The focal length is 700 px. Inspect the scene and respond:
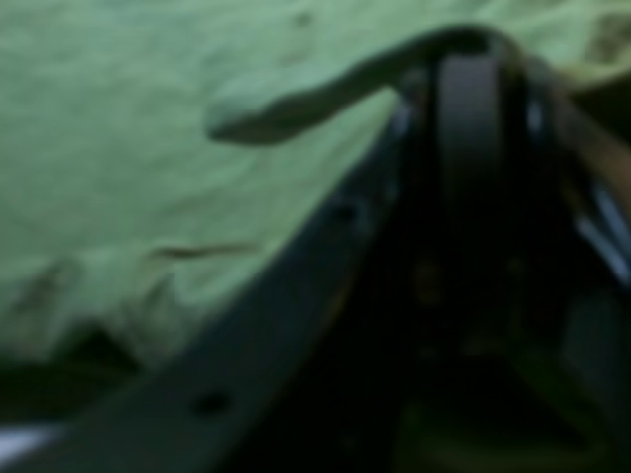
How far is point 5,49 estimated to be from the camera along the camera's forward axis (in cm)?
36.6

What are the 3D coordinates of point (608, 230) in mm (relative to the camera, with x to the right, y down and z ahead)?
(34, 0, 78)

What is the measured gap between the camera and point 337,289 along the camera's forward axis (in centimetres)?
7.6

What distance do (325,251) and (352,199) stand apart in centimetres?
1.1

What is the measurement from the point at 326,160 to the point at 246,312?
0.625 ft

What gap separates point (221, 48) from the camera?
0.333 metres

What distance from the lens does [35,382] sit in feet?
0.825

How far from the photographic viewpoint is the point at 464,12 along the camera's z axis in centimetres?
30.4

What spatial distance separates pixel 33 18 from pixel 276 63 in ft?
0.430

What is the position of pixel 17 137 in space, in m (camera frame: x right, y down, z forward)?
(-0.118, -0.043, 0.329)

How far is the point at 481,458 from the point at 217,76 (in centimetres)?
20.6

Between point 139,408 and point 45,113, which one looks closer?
point 139,408

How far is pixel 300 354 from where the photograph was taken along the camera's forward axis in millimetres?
68

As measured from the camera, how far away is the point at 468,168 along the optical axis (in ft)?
0.305

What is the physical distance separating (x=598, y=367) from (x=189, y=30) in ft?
0.979

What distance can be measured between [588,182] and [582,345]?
22 mm

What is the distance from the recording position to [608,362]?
81 millimetres

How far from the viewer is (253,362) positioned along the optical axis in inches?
2.69

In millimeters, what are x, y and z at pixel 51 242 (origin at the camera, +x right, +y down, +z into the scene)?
(-92, 1, 293)
